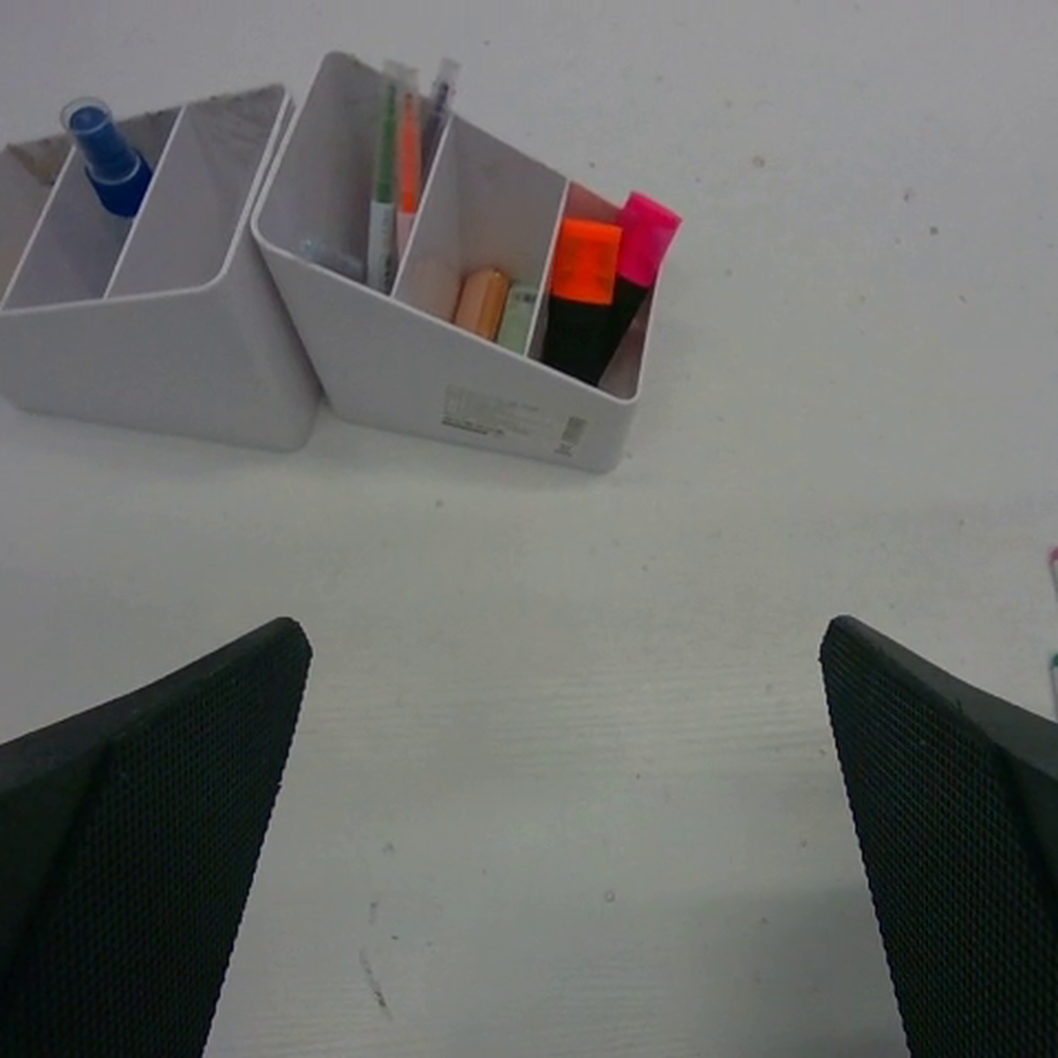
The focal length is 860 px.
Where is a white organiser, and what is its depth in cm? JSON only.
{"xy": [446, 384], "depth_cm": 36.2}
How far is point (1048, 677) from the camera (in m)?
0.404
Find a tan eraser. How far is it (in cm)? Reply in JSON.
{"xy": [481, 305], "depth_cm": 42.0}
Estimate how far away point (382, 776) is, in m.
0.362
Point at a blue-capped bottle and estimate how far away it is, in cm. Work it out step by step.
Position in the image: (102, 155)
Edge pixels: (86, 169), (134, 148)
Apparent size = sqrt((134 - 86)**2 + (169 - 148)**2) = 52 px
True size ~ 1.9 cm
Distance from the camera = focal length * true size / apparent size = 860 * 1.9 / 52 = 31.4 cm
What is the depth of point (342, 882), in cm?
34.7
